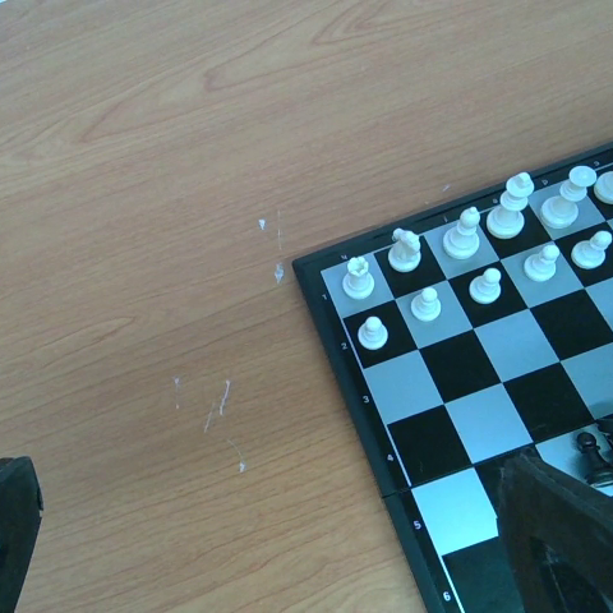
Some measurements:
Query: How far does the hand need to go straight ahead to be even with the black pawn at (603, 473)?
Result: 10.2 centimeters
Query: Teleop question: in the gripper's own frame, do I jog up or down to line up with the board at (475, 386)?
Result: down
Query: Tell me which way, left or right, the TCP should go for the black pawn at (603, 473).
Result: right
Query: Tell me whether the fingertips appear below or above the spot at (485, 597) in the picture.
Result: above
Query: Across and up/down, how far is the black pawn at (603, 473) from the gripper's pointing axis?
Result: right by 15.3 centimeters / down by 9.2 centimeters
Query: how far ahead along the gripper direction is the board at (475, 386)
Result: 14.5 centimeters
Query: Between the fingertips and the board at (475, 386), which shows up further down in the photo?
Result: the fingertips
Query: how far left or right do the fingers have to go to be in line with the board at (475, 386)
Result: right by 10.7 centimeters
